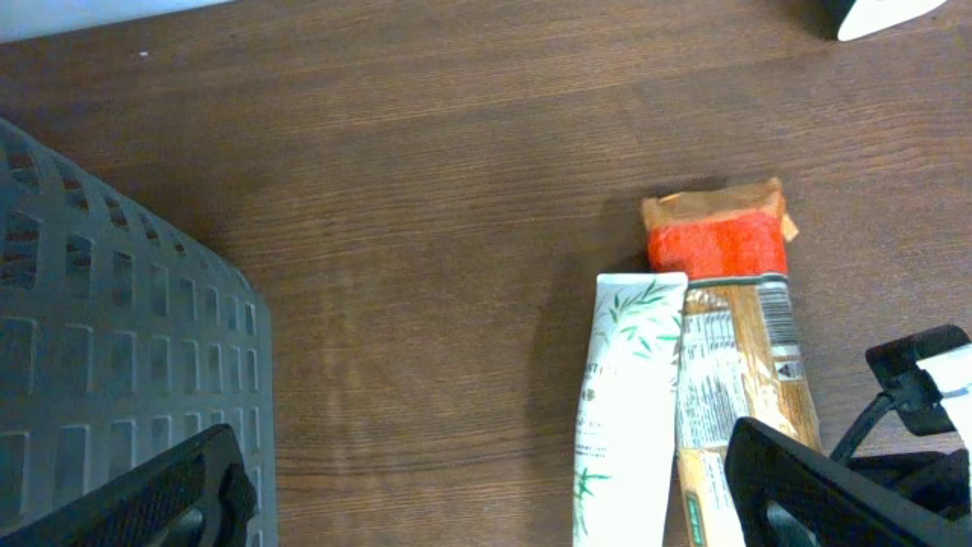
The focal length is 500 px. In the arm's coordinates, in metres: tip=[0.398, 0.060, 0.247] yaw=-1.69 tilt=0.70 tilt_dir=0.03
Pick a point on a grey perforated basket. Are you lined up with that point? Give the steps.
Grey perforated basket: pixel (137, 316)
Where the gripper would land, going straight down: (529, 409)
Error right in the picture: about -0.168 m
Error up in the picture: about 0.041 m
Picture right, in the arm's axes = (cos(yaw), sin(yaw)) = (cos(-1.69), sin(-1.69)) = (-0.119, -0.993)
Picture up, in the arm's axes = (-sin(yaw), cos(yaw)) = (0.993, -0.119)
Move = error right * picture right + error up * picture up = -0.168 * (-0.119, -0.993) + 0.041 * (0.993, -0.119) = (0.061, 0.162) m
Target = tip + move = (0.398, 0.060) + (0.061, 0.162) = (0.459, 0.222) m
Length of the move = sqrt(0.061^2 + 0.162^2) = 0.173 m
Lined up (within 0.02 m)? 0.173 >= 0.02, so no
